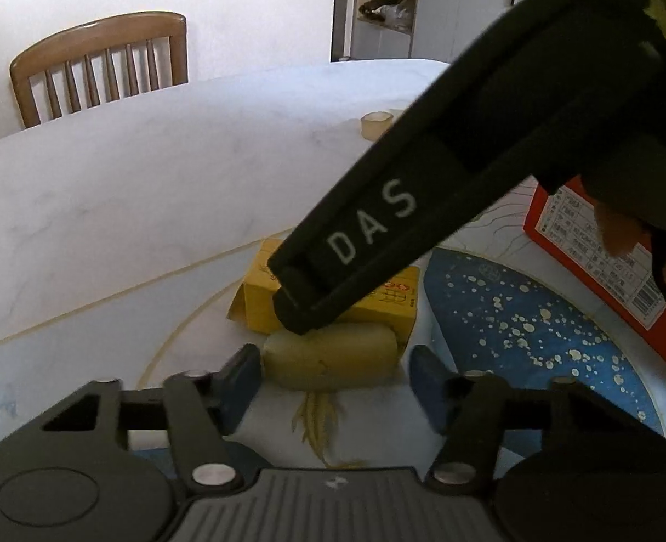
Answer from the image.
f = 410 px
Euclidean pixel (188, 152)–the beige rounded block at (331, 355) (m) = 0.233
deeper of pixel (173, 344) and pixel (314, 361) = pixel (173, 344)
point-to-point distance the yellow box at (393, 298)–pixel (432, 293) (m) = 0.061
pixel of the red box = (642, 306)
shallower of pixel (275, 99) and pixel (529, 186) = pixel (529, 186)
